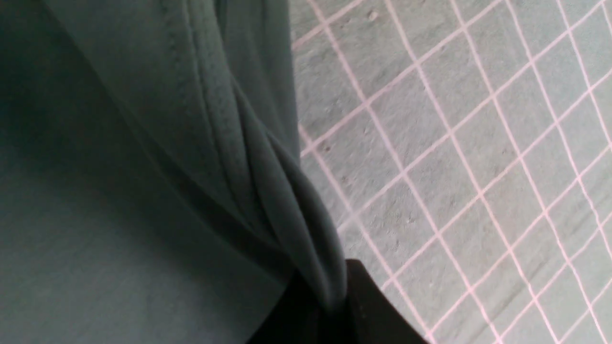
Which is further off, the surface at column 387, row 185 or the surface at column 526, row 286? surface at column 526, row 286
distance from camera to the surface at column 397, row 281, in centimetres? 26.2
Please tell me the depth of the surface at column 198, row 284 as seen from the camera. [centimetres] 19.0
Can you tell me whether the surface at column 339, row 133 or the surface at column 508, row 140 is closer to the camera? surface at column 339, row 133
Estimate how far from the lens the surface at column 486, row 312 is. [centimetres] 29.6
